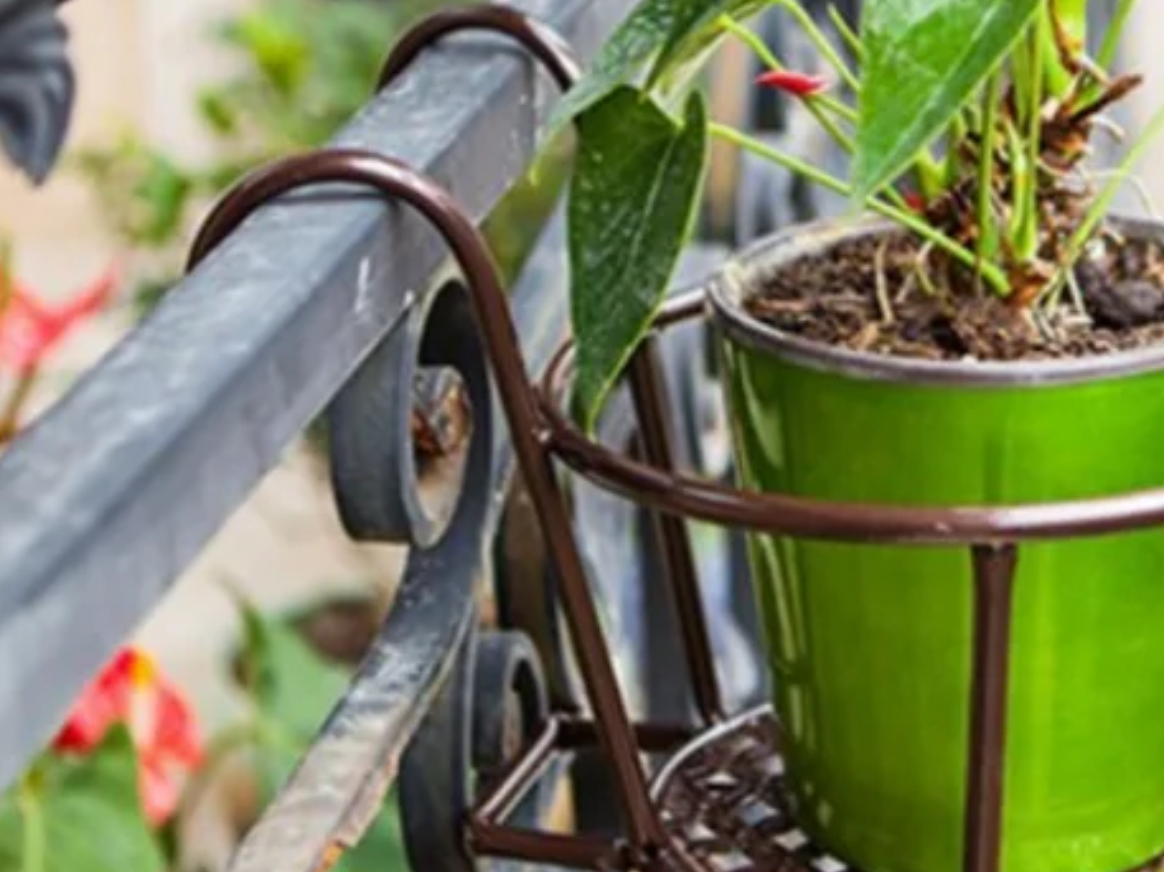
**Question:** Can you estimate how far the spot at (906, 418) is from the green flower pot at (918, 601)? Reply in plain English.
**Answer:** About 4.7 centimeters apart.

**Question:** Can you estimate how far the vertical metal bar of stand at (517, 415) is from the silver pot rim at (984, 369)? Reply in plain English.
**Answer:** About 10.8 centimeters apart.

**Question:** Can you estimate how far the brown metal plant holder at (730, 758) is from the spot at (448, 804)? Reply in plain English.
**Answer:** About 9.4 centimeters apart.

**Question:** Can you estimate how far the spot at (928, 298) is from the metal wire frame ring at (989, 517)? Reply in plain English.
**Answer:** About 11.2 centimeters apart.

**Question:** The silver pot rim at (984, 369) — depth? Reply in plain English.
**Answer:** That's 110.1 centimeters.

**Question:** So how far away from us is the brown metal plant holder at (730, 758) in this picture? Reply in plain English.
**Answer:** I'd estimate 122.9 centimeters.

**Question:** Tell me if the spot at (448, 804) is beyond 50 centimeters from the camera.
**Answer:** Yes

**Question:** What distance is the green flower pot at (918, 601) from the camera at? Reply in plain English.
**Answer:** Close to 112.3 centimeters.

